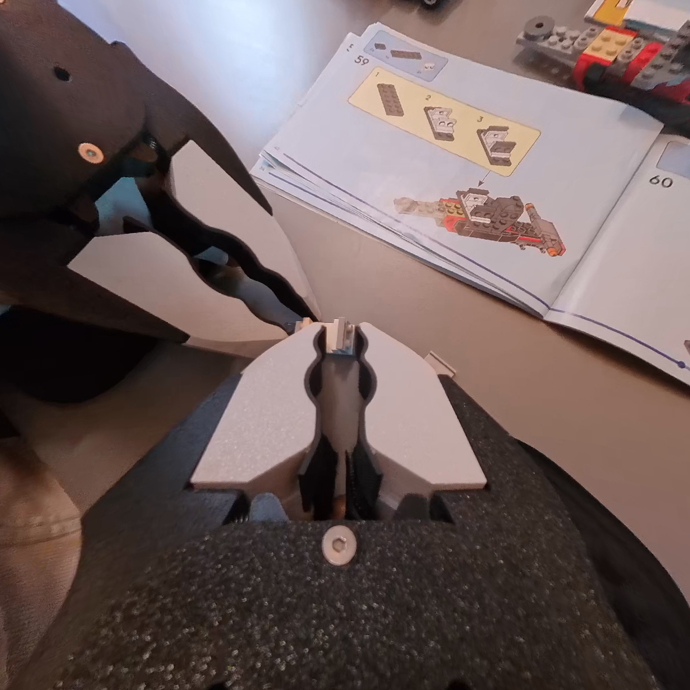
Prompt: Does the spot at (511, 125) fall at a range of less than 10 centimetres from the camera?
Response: No

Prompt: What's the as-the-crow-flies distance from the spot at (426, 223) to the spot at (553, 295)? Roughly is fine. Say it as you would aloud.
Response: Eight centimetres

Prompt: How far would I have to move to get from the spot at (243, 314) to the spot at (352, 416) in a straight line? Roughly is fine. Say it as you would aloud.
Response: Seven centimetres

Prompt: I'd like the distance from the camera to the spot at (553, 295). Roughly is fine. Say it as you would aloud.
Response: Fifteen centimetres

